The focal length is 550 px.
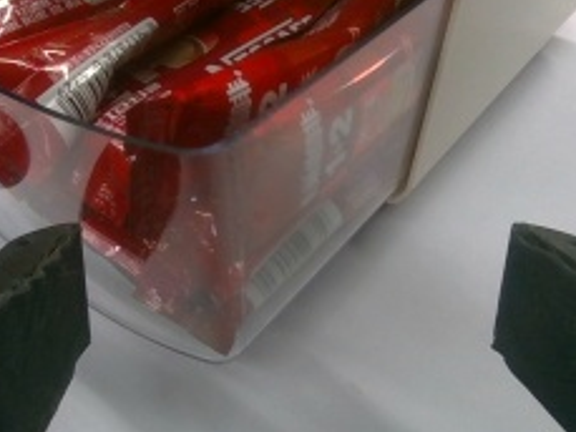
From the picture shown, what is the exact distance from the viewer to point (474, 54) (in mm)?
141

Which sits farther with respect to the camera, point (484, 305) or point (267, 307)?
point (484, 305)

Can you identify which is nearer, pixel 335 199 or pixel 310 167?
pixel 310 167

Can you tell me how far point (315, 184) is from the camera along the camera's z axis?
88 millimetres

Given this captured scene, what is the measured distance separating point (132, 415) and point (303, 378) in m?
0.043

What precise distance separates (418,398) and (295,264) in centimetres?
5.7

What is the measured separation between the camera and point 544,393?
85mm

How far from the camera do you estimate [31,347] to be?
6.9 centimetres

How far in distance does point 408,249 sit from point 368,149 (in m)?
0.058

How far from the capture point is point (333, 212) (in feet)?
0.360

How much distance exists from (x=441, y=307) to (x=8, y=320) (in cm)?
11.8

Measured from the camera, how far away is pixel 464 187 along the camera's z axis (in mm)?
186

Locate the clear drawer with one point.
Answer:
(215,164)

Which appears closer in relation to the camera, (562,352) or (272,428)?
(562,352)

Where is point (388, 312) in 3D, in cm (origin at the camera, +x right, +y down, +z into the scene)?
(2.7, 2.6, 15.2)

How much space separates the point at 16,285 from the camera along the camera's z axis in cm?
6.8

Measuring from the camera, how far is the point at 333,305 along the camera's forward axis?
0.503 feet

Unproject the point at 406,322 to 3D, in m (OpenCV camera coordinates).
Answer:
(0.031, 0.029, 0.150)
